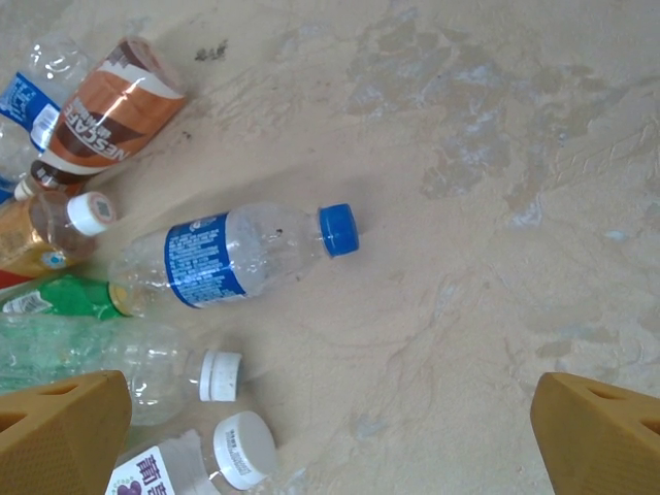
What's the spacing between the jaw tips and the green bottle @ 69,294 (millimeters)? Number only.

270

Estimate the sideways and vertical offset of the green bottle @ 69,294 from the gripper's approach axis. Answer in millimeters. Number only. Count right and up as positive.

-188, -90

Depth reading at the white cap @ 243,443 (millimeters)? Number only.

227

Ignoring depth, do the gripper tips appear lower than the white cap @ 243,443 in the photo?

no

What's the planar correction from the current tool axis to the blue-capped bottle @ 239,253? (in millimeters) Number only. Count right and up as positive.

-53, -37

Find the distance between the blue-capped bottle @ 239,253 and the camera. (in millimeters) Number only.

234

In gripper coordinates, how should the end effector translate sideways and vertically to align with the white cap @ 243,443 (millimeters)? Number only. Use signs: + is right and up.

-49, -130

